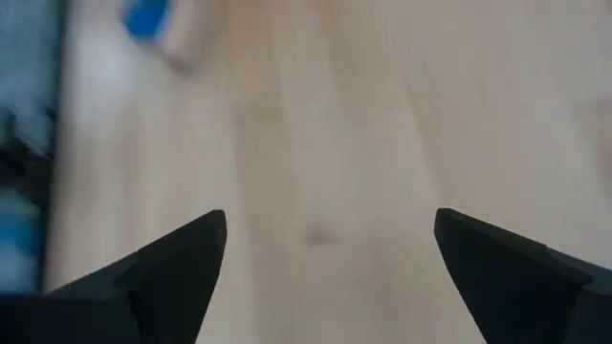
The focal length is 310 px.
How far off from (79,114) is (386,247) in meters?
0.318

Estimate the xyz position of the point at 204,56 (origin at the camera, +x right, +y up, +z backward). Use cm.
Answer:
(-9.3, 10.5, -28.6)

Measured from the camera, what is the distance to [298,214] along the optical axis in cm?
22.5

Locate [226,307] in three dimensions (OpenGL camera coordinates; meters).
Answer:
(-0.056, -0.099, -0.221)

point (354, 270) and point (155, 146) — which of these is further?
point (155, 146)

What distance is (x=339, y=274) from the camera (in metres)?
0.207

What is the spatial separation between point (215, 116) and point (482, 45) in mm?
215

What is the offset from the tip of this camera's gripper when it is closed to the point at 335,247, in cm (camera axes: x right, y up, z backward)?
(1.1, -3.6, -10.3)

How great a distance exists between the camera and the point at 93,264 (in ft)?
0.851

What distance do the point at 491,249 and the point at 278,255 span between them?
0.162 metres

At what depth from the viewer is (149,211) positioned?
25.8cm

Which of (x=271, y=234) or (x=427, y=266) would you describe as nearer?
(x=427, y=266)

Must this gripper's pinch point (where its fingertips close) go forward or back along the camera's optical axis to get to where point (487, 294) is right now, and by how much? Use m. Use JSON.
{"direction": "back", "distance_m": 0.028}

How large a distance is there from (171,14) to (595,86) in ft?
1.074

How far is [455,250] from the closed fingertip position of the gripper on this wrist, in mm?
40

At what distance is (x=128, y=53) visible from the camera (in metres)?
0.313

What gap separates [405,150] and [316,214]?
78mm

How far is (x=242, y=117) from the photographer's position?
0.849 ft

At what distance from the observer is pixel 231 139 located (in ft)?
0.840

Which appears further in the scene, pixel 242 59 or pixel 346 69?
pixel 242 59

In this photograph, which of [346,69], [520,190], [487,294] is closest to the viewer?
[487,294]

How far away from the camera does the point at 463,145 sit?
209 millimetres

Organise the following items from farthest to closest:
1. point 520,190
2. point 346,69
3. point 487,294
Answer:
point 346,69 → point 520,190 → point 487,294

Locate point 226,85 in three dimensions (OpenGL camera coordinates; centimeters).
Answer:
(-6.8, 7.4, -27.2)

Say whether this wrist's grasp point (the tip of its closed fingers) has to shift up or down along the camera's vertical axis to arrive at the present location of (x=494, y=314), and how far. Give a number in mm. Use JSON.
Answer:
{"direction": "down", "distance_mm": 19}

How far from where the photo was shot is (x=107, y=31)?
0.330 metres

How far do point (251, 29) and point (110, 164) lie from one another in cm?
17.9
